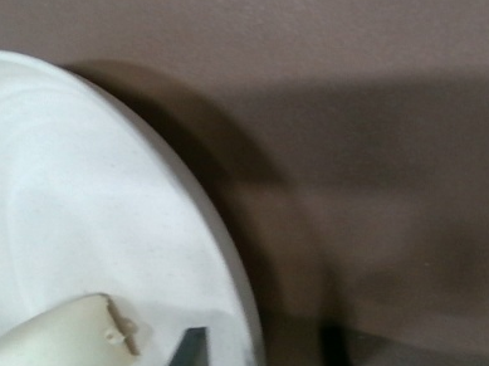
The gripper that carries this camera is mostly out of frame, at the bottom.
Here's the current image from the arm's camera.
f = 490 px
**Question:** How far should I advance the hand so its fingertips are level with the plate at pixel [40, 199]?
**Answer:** 1.8 in forward.

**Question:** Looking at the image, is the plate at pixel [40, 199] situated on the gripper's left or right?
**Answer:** Should be left.

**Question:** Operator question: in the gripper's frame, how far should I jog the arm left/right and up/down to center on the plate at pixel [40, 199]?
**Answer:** The gripper should go 3.8 in left and 1.8 in up.

